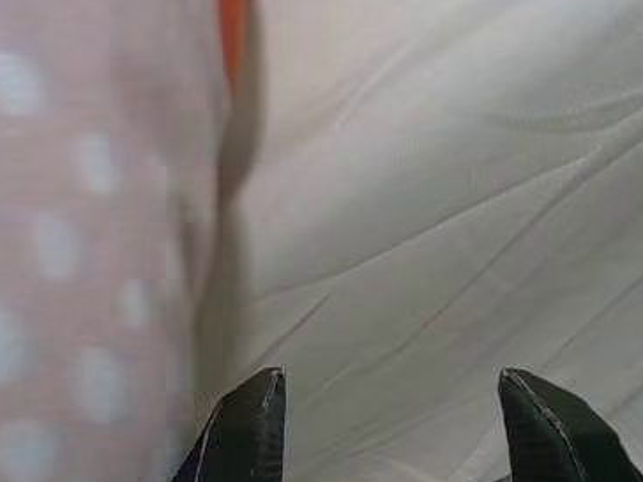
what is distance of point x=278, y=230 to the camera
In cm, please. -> 17 cm.
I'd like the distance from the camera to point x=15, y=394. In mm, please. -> About 78 mm from the camera.
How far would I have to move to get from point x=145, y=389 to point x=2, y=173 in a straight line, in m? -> Looks like 0.03 m.
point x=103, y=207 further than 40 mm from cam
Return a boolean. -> True
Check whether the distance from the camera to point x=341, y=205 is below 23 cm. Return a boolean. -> True
